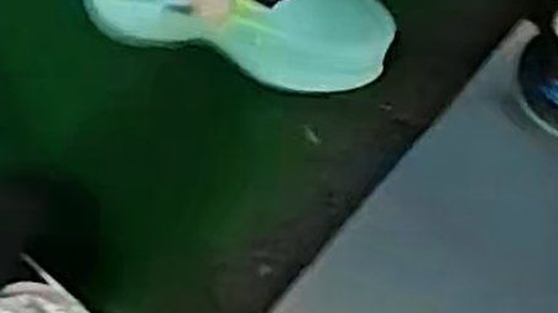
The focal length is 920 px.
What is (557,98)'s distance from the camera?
1.816ft

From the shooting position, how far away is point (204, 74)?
2.159 ft

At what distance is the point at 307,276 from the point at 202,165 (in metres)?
0.11

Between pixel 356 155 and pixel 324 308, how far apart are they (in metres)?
0.11

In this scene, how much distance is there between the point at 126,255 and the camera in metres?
0.62

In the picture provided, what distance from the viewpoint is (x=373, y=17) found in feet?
1.96

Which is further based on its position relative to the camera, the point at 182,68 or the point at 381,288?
the point at 182,68

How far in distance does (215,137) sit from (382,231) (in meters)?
0.14

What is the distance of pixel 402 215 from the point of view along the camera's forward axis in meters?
0.61

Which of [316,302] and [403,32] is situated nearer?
[316,302]

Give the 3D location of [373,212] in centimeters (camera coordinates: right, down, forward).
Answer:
(6.3, 3.7, 60.8)

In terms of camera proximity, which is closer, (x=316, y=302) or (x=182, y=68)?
(x=316, y=302)

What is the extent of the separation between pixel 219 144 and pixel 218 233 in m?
0.06

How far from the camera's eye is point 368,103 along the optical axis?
0.64m

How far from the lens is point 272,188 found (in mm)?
635

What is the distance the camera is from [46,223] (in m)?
0.61

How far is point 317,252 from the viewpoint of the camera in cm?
60.5

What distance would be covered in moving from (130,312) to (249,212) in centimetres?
9.9

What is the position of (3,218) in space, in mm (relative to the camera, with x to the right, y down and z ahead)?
(-168, 38, 596)

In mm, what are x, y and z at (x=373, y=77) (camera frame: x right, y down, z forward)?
(62, -53, 607)

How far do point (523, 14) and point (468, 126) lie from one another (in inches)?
3.48
